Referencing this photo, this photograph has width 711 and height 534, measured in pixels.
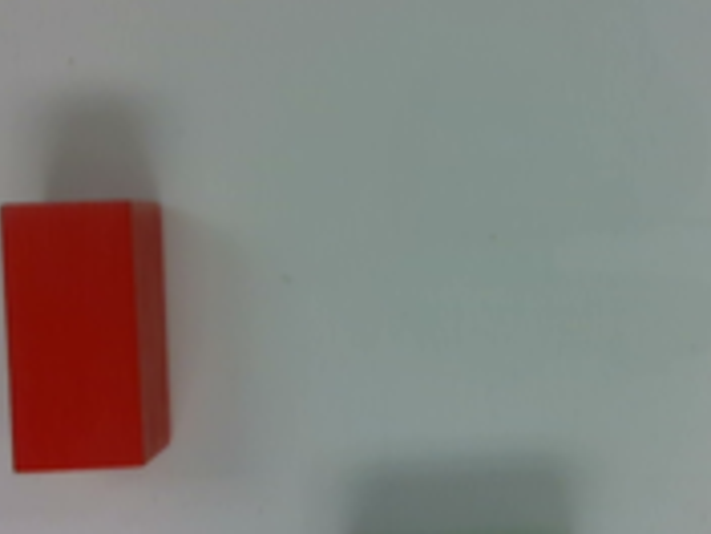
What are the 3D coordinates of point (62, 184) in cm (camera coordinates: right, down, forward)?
(-7.0, -2.0, 30.6)

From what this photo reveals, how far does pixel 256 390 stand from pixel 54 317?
0.053m

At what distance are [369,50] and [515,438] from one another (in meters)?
0.101

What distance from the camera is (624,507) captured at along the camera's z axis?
302 millimetres

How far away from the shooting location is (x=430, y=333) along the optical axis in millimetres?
303

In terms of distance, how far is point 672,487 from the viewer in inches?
11.87

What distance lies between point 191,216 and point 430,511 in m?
0.093

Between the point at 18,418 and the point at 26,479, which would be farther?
the point at 26,479

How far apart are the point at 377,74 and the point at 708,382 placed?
0.111 metres

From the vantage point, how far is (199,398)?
307 mm

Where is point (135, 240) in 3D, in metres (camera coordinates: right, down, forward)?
(-0.049, -0.006, 0.280)

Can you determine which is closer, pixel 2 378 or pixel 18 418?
pixel 18 418

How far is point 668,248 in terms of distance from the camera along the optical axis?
298 mm

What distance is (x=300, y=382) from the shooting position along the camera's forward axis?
12.03 inches

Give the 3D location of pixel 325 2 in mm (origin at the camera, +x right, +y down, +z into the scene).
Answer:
(-7, -64, 300)

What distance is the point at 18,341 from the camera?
0.917 ft

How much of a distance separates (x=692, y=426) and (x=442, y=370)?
0.063 meters

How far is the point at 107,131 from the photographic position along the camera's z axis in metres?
0.305

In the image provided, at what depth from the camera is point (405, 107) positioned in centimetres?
30.0
